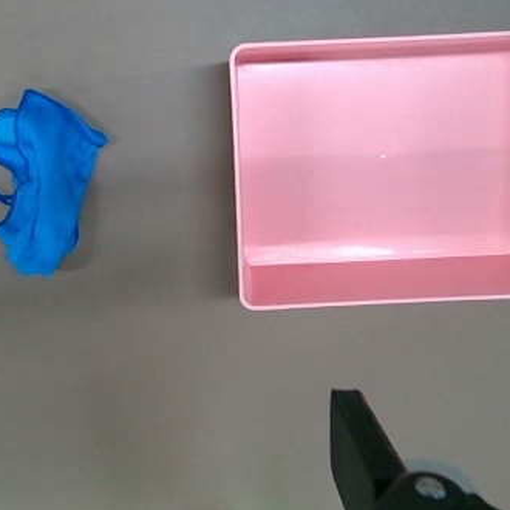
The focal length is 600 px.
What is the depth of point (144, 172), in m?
0.634
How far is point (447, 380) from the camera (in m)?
0.663
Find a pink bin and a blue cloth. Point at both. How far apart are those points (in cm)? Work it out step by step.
Pink bin: pixel (418, 167), depth: about 61.9 cm
Blue cloth: pixel (40, 142), depth: about 59.8 cm
Gap in the image plane: about 38.6 cm
Depth gap = 61.9 - 59.8 = 2.1 cm
Distance = sqrt(gap in the image plane^2 + depth gap^2) = sqrt(38.6^2 + 2.1^2) = 38.7 cm
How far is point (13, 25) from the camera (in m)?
0.610
